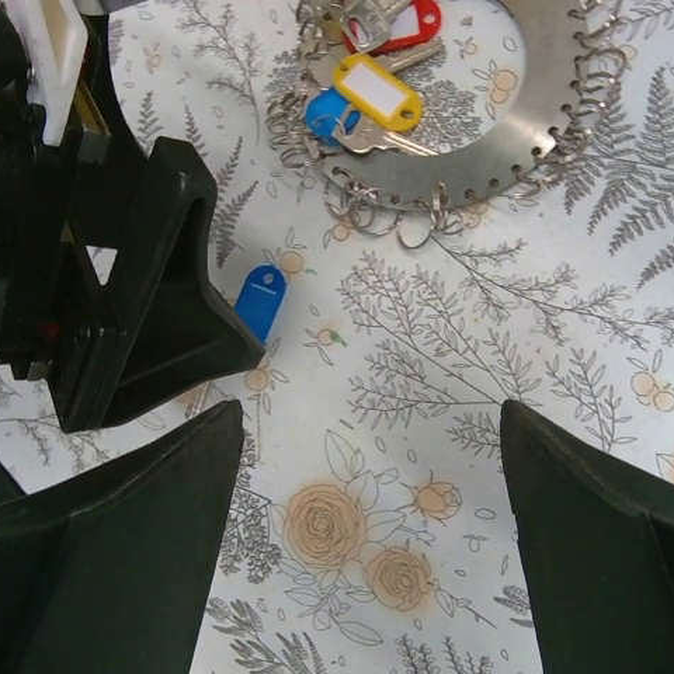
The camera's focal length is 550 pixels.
**Question:** Moving your eyes downward from the top of the picture, which do you hit first: the blue tag at (263, 294) or the yellow tag at (362, 80)?
**Answer:** the yellow tag

**Question:** After rotating the image a quarter turn to the right, would the blue tag at (263, 294) sit below or above the red tag at (416, 27)?
**Answer:** above

